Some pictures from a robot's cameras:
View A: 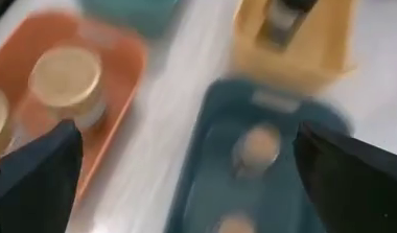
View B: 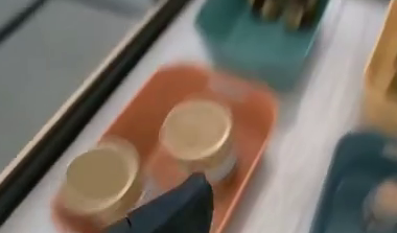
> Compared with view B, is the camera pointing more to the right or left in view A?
Right
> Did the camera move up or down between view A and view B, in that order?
Up
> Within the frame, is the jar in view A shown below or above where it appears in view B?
Above
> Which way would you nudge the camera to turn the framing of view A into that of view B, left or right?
Left
